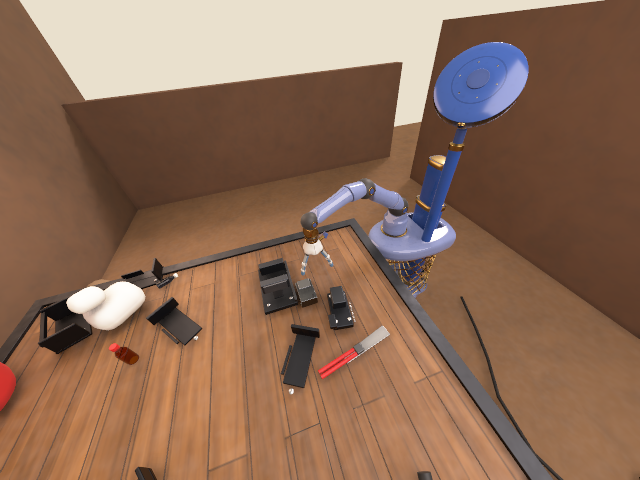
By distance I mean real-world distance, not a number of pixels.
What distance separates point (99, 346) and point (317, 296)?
39.22 inches

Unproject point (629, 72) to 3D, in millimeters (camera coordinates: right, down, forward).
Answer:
(1860, -1006, 1354)

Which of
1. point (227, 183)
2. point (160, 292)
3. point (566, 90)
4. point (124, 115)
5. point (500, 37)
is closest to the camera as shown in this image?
point (160, 292)

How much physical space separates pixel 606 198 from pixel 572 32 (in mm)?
1158

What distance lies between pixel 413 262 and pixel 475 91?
42.05 inches

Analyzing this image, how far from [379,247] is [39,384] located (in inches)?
63.76

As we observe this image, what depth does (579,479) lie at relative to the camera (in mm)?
1141

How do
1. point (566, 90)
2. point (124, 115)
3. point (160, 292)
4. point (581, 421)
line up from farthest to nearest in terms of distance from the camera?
point (124, 115) > point (566, 90) > point (581, 421) > point (160, 292)

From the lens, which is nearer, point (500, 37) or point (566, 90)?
point (566, 90)

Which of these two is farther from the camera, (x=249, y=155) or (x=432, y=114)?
(x=249, y=155)

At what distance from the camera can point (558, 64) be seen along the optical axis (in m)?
1.636

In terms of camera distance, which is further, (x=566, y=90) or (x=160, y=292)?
(x=566, y=90)

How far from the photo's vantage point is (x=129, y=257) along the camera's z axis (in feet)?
8.648

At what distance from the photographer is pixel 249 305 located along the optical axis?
110.7 cm

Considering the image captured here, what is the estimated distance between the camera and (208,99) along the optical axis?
2.866 metres

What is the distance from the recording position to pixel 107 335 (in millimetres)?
1041

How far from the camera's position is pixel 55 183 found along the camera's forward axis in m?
2.172

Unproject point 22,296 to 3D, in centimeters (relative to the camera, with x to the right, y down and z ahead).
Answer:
(-219.0, 41.6, 165.9)

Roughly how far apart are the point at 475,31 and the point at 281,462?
338.0cm

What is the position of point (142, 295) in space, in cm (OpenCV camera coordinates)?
(-87.3, 27.3, 110.8)

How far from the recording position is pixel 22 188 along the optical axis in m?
1.861

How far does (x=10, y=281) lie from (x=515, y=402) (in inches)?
137.66

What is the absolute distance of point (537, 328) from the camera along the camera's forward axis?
5.606 ft
